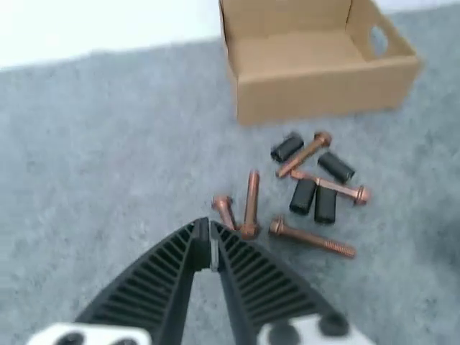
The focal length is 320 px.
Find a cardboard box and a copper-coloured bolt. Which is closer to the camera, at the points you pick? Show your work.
Cardboard box: at (304, 60), depth ≈ 44.0 cm
Copper-coloured bolt: at (323, 139), depth ≈ 34.2 cm
Depths: 34.2 < 44.0
Closer: copper-coloured bolt
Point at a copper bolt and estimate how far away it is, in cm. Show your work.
Position in the image: (278, 228)
Opposite edges: (271, 223), (355, 251)
Span in pixels = sqrt((355 - 271)^2 + (251 - 223)^2) = 89 px
Actual span ≈ 7.4 cm
Distance from the camera = focal length * actual span / span in pixels = 320 * 7.4 / 89 = 26.6 cm
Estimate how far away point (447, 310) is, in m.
0.252
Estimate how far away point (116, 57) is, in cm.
46.3
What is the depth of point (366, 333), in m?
0.245
